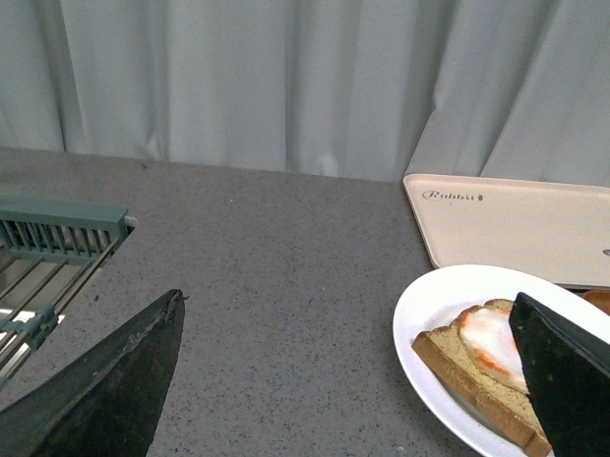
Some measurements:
Query: distance camera the surface at column 402, row 355
In inches, please. Leave out the unit.
Result: 12.7
Query: what's the real distance the plate at pixel column 426, row 315 to the surface at column 464, row 341
In inches, please. Leave out the unit.
Result: 2.0
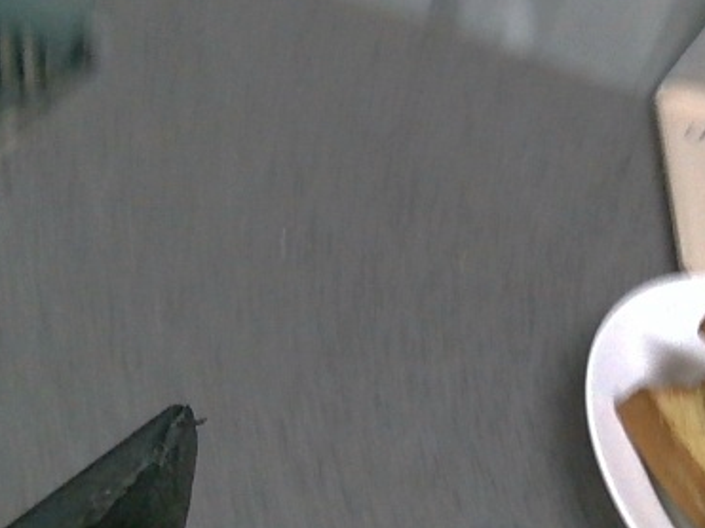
Query: distance camera the plate at pixel column 612, row 418
In inches, please. Leave out the unit.
Result: 12.6
Query: what's the real distance the surface at column 660, row 8 to the plate at pixel column 612, row 418
In inches, please. Leave out the unit.
Result: 15.7
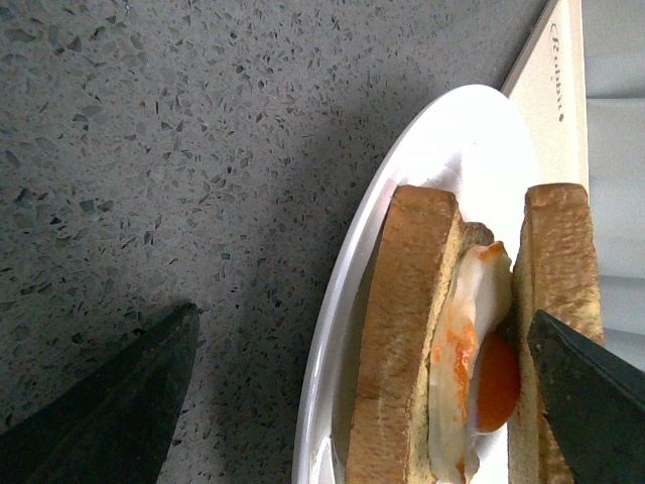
Query: distance camera the surface at column 236, row 237
In inches, please. Leave out the unit.
Result: 4.2
Query: what's the real distance the egg at pixel column 474, row 344 to the surface at column 236, row 237
In inches, please. Leave out the unit.
Result: 3.2
